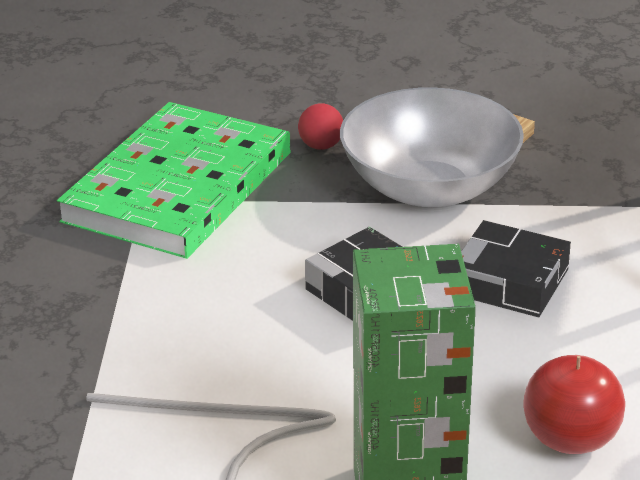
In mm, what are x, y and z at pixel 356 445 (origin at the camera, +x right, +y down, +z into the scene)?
(25, 141, 1105)

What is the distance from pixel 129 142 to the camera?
1476 millimetres

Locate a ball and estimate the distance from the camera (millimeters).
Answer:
[320,126], 1476 millimeters

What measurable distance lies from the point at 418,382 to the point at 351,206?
1.397ft

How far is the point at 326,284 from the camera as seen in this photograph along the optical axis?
1.295m

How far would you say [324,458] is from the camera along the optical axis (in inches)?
45.50

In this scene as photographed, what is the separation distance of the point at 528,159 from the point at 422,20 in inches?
11.61

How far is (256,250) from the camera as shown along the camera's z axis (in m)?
1.371

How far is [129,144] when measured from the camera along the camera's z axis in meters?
1.473

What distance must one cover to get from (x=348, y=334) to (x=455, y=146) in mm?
282

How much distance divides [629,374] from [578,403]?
127mm

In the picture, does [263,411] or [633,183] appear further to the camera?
[633,183]

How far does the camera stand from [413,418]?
40.71 inches

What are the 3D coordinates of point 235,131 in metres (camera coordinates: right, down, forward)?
(-0.078, -0.100, 1.489)

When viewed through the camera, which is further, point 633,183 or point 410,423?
point 633,183

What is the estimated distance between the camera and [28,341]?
4.175 ft

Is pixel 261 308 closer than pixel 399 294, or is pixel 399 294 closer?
pixel 399 294

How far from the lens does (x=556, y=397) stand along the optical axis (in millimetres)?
1120
